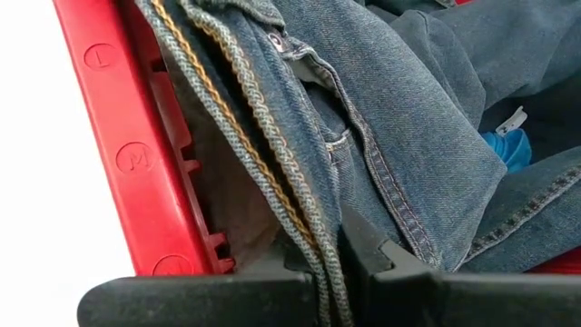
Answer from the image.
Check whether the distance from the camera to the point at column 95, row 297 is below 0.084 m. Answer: yes
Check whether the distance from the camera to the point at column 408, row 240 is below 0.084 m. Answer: no
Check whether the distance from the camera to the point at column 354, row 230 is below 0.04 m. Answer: no
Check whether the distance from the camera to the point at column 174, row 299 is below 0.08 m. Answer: yes
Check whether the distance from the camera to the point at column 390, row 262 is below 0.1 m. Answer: yes
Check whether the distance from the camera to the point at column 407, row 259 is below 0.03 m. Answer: no
